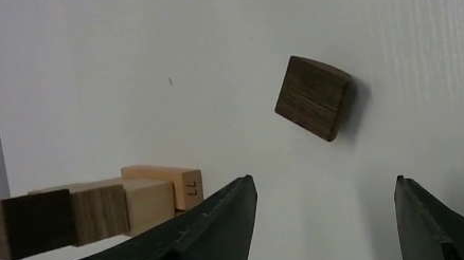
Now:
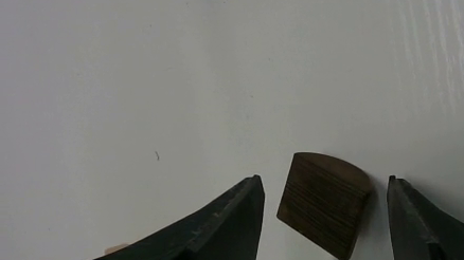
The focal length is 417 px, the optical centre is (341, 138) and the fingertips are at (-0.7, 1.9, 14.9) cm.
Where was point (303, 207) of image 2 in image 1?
[296, 99]
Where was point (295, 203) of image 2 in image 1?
[290, 97]
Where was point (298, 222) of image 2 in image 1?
[292, 113]
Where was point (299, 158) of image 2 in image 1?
[294, 59]
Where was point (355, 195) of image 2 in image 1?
[339, 84]
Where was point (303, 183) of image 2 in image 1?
[297, 78]
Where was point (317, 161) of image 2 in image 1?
[310, 62]
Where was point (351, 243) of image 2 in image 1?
[334, 126]
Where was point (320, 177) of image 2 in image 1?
[311, 72]
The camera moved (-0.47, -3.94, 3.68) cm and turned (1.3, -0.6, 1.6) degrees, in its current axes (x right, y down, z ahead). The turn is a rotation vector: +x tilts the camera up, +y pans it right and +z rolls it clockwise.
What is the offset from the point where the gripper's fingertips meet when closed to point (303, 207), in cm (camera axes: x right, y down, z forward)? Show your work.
In image 1: (296, 99)
Lens distortion: small
Without the rotation = (296, 99) rotated by (-1.3, 0.6, -1.6) degrees = (300, 110)
Parallax in y = 110 - 207 = -97 px
Pixels from centre = 110 - 138 = -28 px
Depth = (focal length * move down - pixels from centre * move ahead) / parallax = (417 * (-3.94) - (-28) * 3.68) / (-97) = (-1642.98 - (-103.04)) / (-97) = -1539.94 / (-97) = 15.9 cm
Right of the camera = (x - centre x) * depth / focal length = (303 - 341) * 15.9 / 417 = -1.4 cm
Down from the camera = (y - centre y) * depth / focal length = (207 - 138) * 15.9 / 417 = 2.6 cm
Offset = (right, down, depth) - fingertips = (-1.4, 2.6, 15.9) - (-0.7, 1.9, 14.9) = (-0.7, 0.7, 1.0) cm
Would the fingertips close on that exact spot? maybe
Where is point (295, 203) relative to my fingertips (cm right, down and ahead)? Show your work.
In image 1: (290, 97)
Lens distortion: small
Without the rotation = (290, 97) rotated by (-1.3, 0.6, -1.6) degrees = (294, 108)
Parallax in y = 108 - 203 = -95 px
Pixels from centre = 108 - 138 = -30 px
Depth = (focal length * move down - pixels from centre * move ahead) / parallax = (417 * (-3.94) - (-30) * 3.68) / (-95) = (-1642.98 - (-110.4)) / (-95) = -1532.58 / (-95) = 16.1 cm
Right of the camera = (x - centre x) * depth / focal length = (295 - 341) * 16.1 / 417 = -1.8 cm
Down from the camera = (y - centre y) * depth / focal length = (203 - 138) * 16.1 / 417 = 2.5 cm
Offset = (right, down, depth) - fingertips = (-1.8, 2.5, 16.1) - (-0.7, 1.9, 14.9) = (-1.1, 0.6, 1.2) cm
Would the fingertips close on that exact spot? maybe
